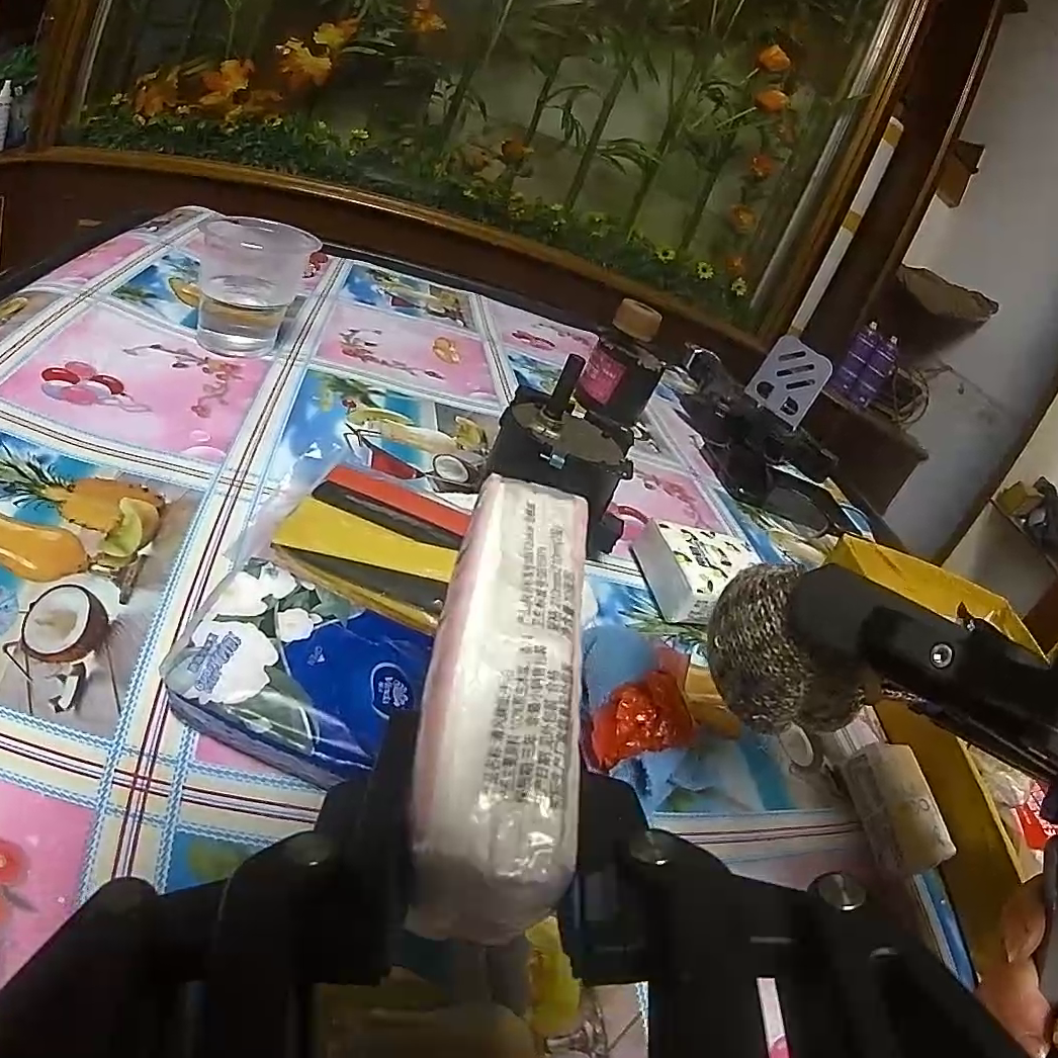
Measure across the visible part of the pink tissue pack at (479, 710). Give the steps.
Physical size ≈ 2.3 cm
Opposite edges: (422, 708), (578, 714)
Size in the image = sqrt((578 - 422)^2 + (714 - 708)^2) = 156 px
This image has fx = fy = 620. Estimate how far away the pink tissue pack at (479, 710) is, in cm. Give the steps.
Distance from the camera = focal length * physical size / size in the image = 620 * 2.3 / 156 = 9.1 cm
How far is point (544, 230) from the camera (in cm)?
124.9
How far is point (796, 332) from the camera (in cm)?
155.2
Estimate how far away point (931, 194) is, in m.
1.11
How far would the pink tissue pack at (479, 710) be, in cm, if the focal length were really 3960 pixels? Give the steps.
Distance from the camera = focal length * physical size / size in the image = 3960 * 2.3 / 156 = 58.4 cm
